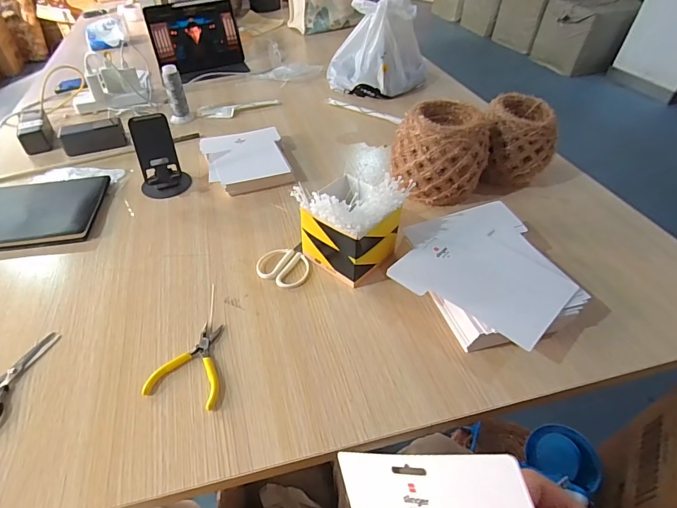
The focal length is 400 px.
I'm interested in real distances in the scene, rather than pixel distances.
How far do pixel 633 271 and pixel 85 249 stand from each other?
33.10 inches

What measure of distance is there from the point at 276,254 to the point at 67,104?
33.75 inches

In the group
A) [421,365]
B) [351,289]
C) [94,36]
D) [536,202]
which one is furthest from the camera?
[94,36]

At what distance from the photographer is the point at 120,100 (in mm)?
1004

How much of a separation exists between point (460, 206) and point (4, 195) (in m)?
0.856

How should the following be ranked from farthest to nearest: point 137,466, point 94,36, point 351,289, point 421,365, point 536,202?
point 94,36, point 536,202, point 351,289, point 421,365, point 137,466

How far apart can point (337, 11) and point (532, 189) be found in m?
1.073

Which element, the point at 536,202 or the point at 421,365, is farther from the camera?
the point at 536,202

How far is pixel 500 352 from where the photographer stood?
1.645 ft

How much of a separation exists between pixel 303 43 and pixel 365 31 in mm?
555

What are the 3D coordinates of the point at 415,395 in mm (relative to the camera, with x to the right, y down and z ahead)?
(85, 160, 460)

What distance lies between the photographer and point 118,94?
1.001 meters

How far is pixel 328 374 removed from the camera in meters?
0.472

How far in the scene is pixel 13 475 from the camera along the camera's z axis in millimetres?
374

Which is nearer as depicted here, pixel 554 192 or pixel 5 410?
pixel 5 410

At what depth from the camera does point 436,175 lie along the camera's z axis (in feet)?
2.169

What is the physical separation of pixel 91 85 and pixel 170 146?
496 mm

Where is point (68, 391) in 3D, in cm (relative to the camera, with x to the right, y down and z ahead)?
(-31.9, 16.2, 43.8)

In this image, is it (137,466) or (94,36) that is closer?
(137,466)

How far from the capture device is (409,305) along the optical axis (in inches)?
21.67

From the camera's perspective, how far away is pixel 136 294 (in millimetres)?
550

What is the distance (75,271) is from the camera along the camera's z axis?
57.6 centimetres

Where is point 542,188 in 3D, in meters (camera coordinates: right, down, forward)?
(0.360, -0.117, 0.751)
